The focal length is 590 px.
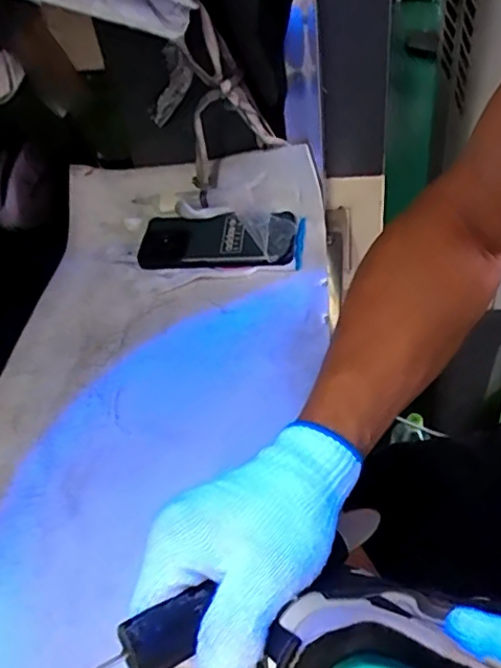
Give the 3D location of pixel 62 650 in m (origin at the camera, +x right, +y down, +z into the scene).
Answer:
(-0.111, 0.188, 0.346)

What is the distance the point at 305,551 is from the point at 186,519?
6.2 cm

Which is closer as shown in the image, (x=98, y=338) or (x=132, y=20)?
(x=132, y=20)

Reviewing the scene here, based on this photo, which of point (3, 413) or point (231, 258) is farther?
point (231, 258)

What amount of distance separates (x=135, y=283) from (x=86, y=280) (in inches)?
2.35

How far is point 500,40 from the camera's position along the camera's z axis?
0.646 metres

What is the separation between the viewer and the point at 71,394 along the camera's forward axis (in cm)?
51.8

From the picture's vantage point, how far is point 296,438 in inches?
13.06

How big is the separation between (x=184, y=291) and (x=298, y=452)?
32.3 cm

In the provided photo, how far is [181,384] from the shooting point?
51.7 centimetres

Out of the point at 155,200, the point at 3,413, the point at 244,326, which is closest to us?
the point at 3,413

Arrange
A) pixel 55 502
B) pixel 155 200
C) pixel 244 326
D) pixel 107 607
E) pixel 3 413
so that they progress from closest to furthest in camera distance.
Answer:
1. pixel 107 607
2. pixel 55 502
3. pixel 3 413
4. pixel 244 326
5. pixel 155 200

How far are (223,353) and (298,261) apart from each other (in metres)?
0.148

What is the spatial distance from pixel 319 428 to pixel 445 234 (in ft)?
0.535

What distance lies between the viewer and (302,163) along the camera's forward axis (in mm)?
651

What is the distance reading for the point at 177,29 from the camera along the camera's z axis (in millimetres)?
504

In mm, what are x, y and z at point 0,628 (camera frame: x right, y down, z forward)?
(-154, 183, 367)

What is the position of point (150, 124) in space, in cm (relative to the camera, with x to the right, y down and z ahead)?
(-11.1, -23.4, 68.1)

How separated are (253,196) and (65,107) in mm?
222

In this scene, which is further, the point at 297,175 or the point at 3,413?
the point at 297,175

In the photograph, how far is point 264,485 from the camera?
0.302 metres

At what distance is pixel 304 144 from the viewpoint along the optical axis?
63.5 centimetres

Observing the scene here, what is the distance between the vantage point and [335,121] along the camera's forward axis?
25.81 inches
